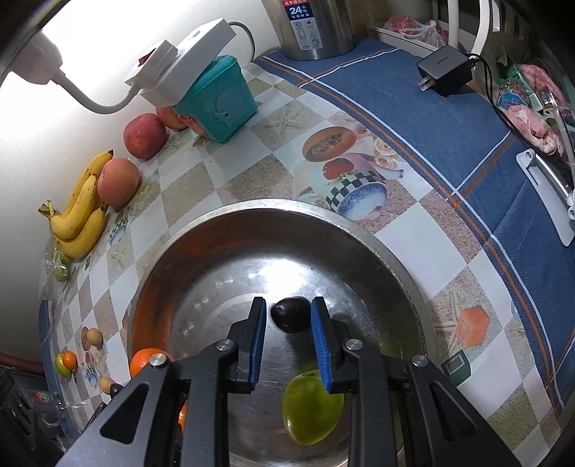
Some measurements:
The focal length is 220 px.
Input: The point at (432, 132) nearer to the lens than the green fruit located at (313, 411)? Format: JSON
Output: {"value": false}
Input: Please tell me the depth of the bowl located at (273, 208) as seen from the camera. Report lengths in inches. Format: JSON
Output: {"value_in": 6}
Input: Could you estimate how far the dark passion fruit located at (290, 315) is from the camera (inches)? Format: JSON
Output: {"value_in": 5}
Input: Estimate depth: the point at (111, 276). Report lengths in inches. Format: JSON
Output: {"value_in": 9}
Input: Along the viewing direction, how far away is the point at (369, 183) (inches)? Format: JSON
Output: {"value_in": 6}
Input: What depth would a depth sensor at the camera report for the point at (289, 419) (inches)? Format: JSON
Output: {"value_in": 4}
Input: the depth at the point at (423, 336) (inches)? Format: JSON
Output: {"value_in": 4}
